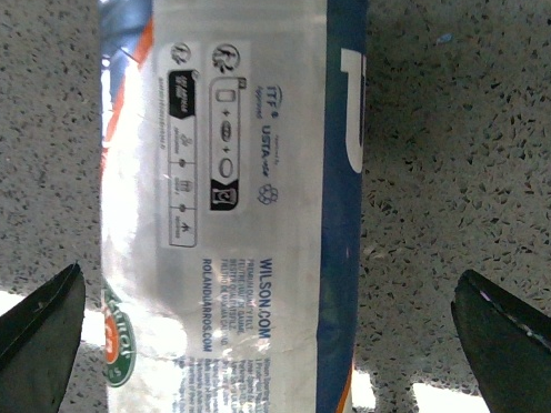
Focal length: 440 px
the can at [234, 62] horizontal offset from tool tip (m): left by 0.006
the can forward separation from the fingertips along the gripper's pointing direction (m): 0.017
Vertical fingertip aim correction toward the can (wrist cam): up
